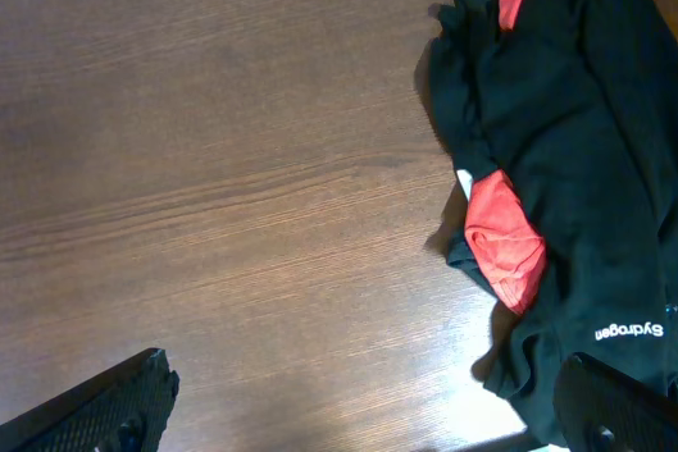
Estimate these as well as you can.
**To move the navy garment located at <569, 106> farther from the frame's centre, would a left or right pan of the camera help?
(a) left (b) right**
a

**If the camera pans left, will the navy garment located at <569, 106> drift toward the middle of the frame?
(a) yes (b) no**
b

**Would tapping the red cloth located at <508, 246> from the right move it closer to the middle of the image?
(a) no (b) yes**
b

